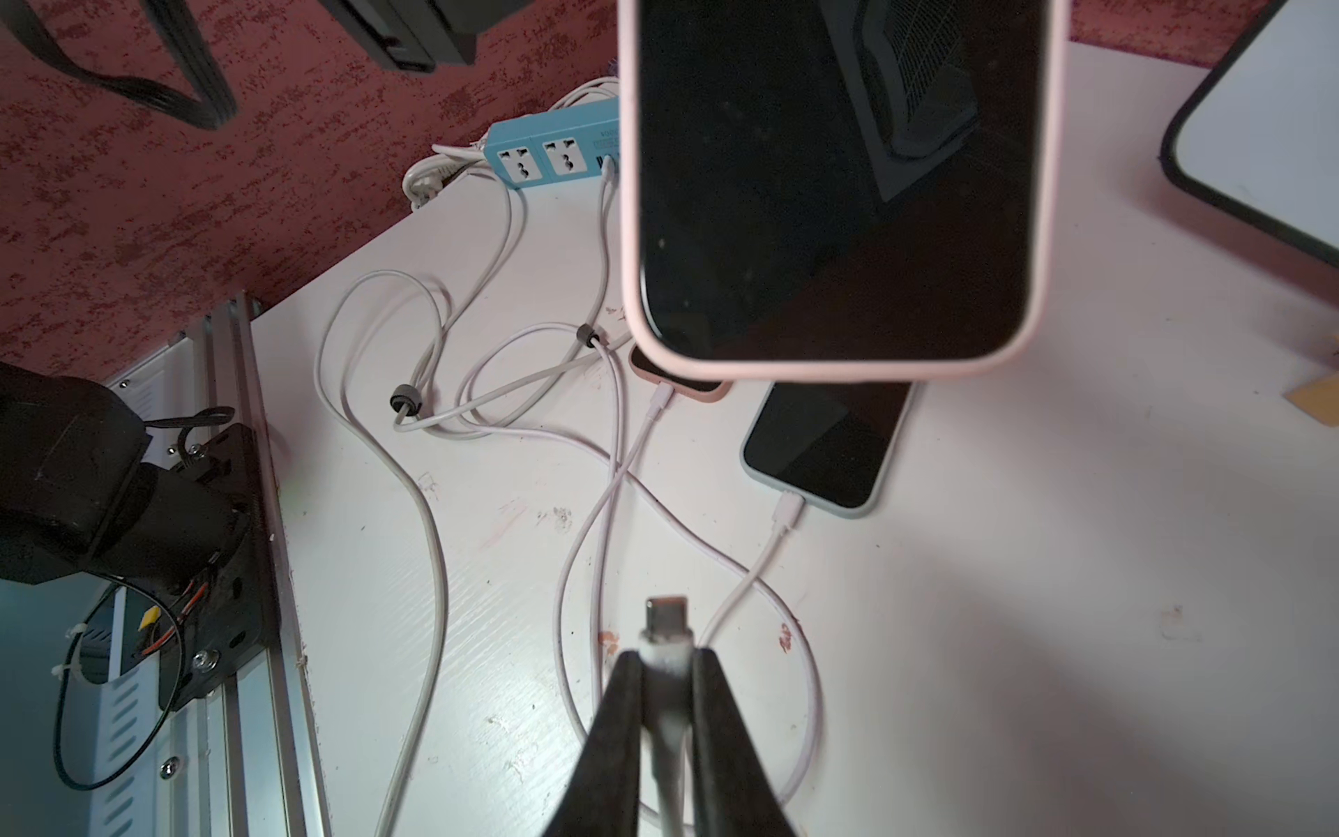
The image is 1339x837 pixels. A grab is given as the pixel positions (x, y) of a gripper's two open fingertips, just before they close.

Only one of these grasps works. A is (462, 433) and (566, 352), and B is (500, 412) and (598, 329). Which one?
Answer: B

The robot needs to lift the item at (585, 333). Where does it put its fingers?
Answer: [[505, 419], [605, 335]]

